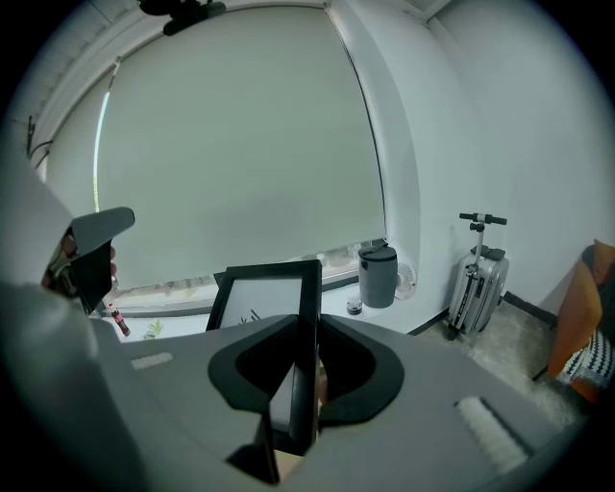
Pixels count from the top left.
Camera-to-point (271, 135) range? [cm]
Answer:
52.0
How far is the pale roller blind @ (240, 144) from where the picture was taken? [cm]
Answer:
50.5
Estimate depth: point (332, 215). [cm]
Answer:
64.9
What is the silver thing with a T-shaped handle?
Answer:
It looks like a scooter-style suitcase.
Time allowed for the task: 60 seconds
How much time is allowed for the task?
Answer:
The time allowed is 60 seconds.
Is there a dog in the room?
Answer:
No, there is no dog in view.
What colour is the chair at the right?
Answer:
Orange
